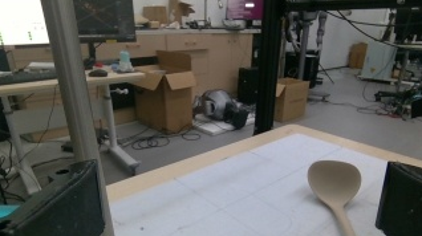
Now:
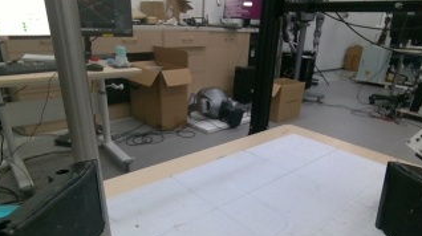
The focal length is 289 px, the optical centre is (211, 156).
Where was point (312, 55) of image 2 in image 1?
[316, 53]
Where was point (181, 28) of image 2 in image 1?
[183, 31]
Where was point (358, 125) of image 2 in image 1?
[365, 123]
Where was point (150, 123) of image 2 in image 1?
[155, 127]
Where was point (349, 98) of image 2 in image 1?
[355, 96]
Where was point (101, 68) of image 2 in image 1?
[105, 73]
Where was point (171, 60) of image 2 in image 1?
[175, 63]
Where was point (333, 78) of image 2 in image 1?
[338, 77]
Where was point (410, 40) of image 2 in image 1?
[416, 35]
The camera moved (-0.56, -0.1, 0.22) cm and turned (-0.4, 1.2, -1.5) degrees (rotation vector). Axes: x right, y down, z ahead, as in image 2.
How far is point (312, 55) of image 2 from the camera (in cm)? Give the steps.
Match in image 1: (316, 53)
Lens distortion: small
With the camera's turn undone = (316, 53) rotated by (0.4, -1.2, 1.5) degrees = (312, 54)
Disparity in y = 54 − 55 = -1 px, too small to triangulate
Estimated depth ≈ 409.2 cm
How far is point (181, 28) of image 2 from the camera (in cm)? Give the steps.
Match in image 1: (183, 31)
Lens distortion: small
With the camera's turn undone = (183, 31) rotated by (0.4, -1.2, 1.5) degrees = (180, 28)
Disparity in x = 180 − 181 = -1 px, too small to triangulate
Estimated depth ≈ 297.8 cm
